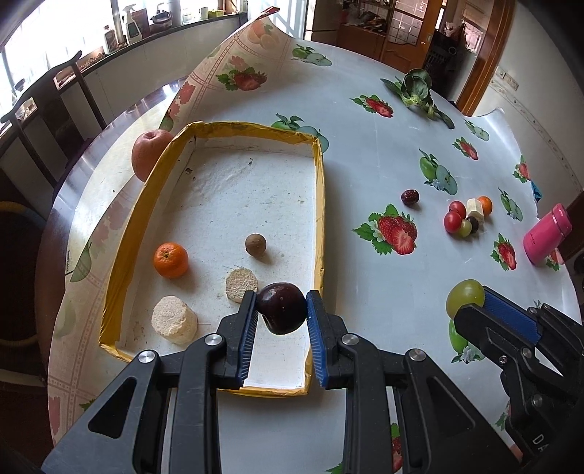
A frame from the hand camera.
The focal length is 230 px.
[INFO] depth diff the tray at (321, 204) - the dark plum at (282, 308): 112 millimeters
[INFO] the point at (410, 334) or the point at (245, 365) farther away: the point at (410, 334)
[INFO] distance camera to the point at (157, 301): 199 millimeters
[INFO] nearest to cam (the point at (113, 358)|the point at (429, 175)): the point at (113, 358)
[INFO] estimated 3D distance, the tray at (321, 204) to the dark plum at (282, 308): 137 millimeters
[INFO] the point at (266, 128) camera range: 278 millimeters
[INFO] Distance (the point at (201, 374), the point at (429, 175)): 401 millimeters
